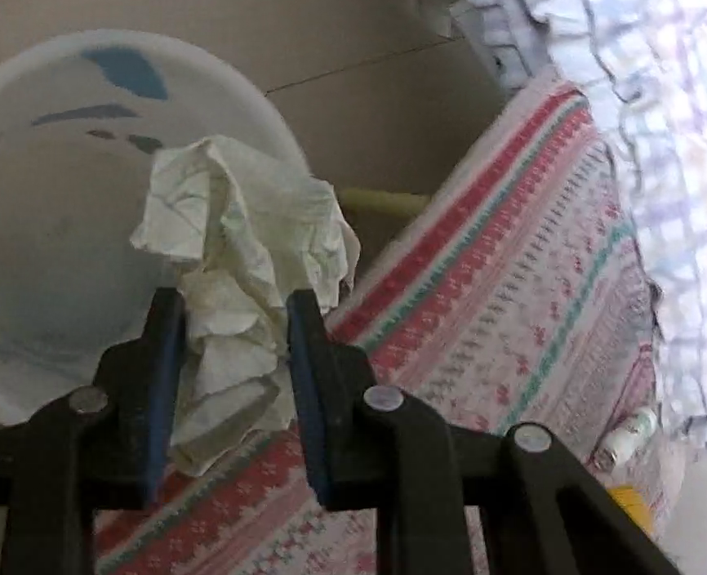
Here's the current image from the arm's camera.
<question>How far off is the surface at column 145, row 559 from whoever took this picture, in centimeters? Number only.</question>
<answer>19.6</answer>
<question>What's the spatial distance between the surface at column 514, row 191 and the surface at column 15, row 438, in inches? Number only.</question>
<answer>13.1</answer>
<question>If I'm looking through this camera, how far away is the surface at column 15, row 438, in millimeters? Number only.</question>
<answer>65</answer>
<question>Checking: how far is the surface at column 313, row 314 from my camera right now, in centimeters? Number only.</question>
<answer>10.8</answer>
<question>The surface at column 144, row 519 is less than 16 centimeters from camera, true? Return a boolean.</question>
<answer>False</answer>
